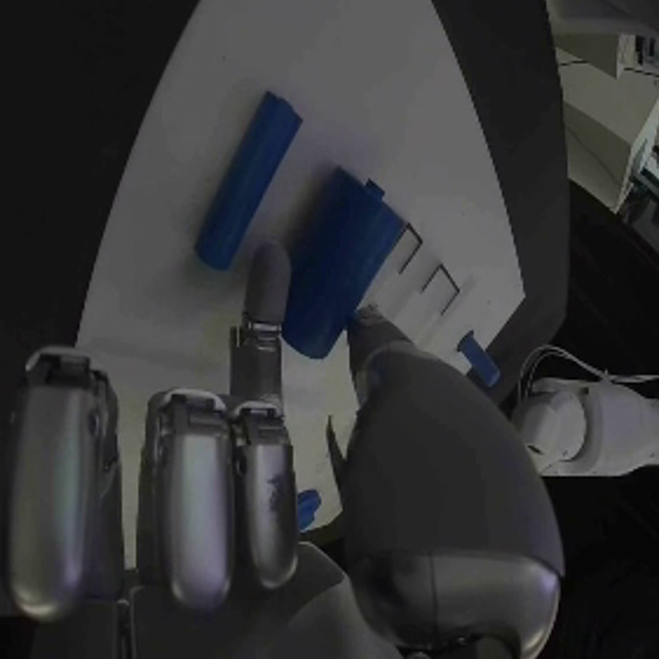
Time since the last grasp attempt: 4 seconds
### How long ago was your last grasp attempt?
4 seconds

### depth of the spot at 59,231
0.079 meters.

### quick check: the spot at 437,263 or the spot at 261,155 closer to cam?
The spot at 261,155.

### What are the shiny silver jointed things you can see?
Robotic fingers

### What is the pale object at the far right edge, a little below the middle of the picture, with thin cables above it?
It looks like a white piece of robotic equipment with rounded parts.

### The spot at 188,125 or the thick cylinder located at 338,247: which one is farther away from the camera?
The thick cylinder located at 338,247.

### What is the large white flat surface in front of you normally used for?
It is a tabletop, normally used for placing and working on objects.

